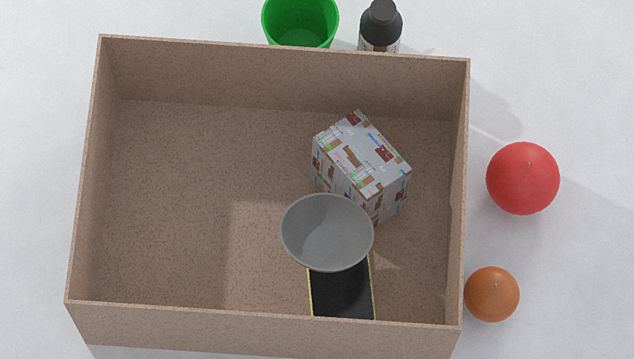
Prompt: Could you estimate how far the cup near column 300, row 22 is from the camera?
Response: 175 centimetres

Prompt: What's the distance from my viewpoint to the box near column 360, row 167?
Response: 160 centimetres

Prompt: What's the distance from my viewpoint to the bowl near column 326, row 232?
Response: 161 centimetres

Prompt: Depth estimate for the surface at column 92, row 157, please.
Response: 156 centimetres

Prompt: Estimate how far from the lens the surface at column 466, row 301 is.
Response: 161 centimetres

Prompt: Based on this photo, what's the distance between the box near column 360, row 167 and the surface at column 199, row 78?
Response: 21 centimetres

